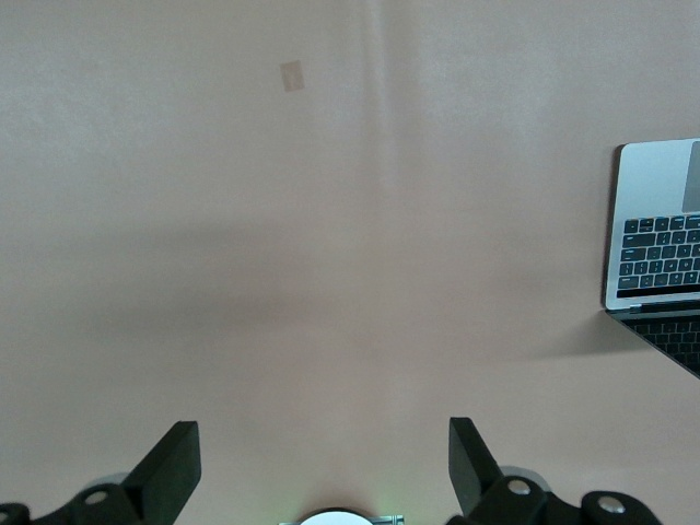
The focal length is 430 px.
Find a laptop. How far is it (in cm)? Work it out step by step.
Location: (652, 279)
Opposite edges: (652, 142), (652, 343)
Size in pixels = 343 - 142 = 201 px
Physical size ≈ 23.6 cm
Depth = focal length · physical size / size in pixels = 430 · 23.6 / 201 = 50.5 cm
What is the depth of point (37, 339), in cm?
56.2
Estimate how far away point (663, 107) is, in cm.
48.8
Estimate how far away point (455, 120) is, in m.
0.490
